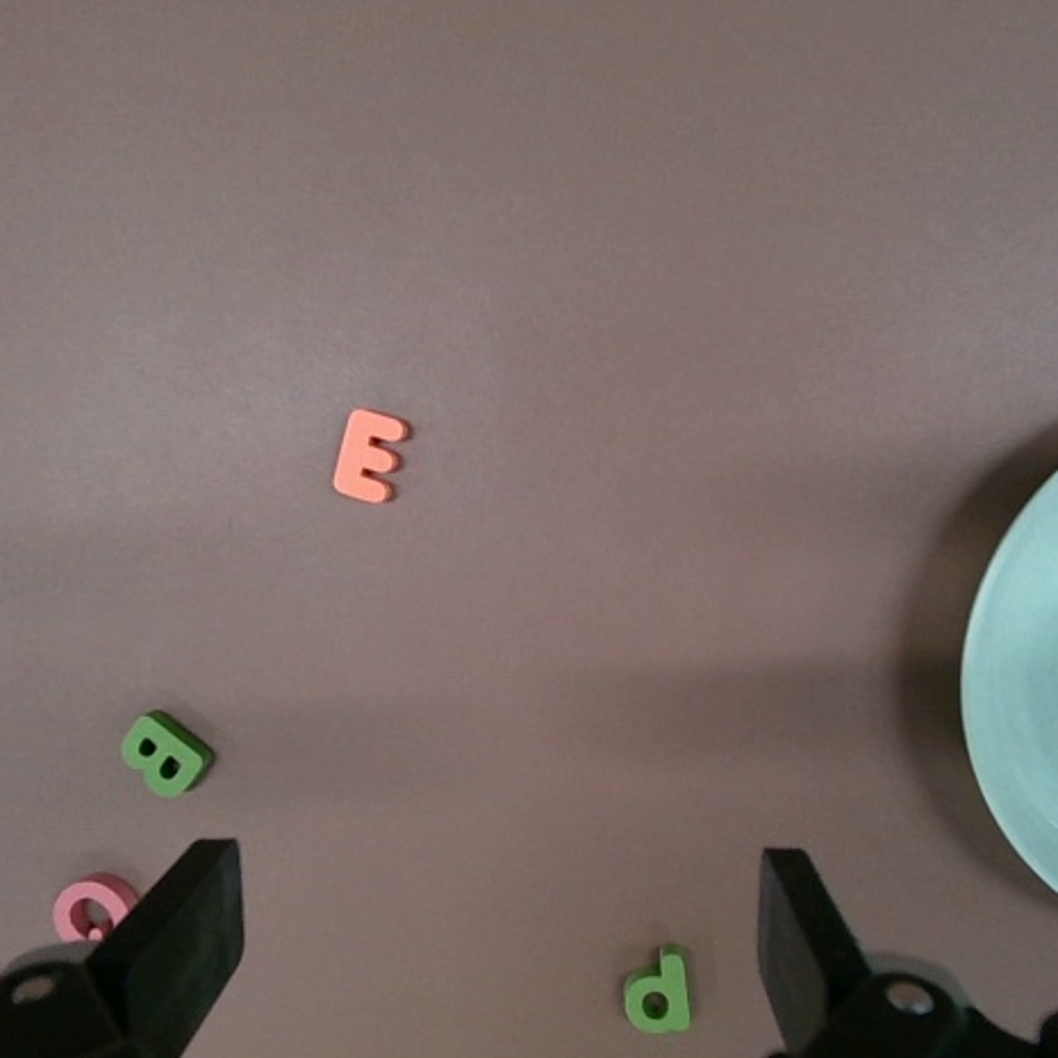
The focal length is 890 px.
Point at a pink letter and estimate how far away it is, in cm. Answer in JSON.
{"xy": [92, 908], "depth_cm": 36.2}
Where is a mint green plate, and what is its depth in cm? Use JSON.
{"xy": [1052, 729], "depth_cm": 31.3}
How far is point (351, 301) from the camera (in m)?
0.320
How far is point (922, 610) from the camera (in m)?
0.318
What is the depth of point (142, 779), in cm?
35.2
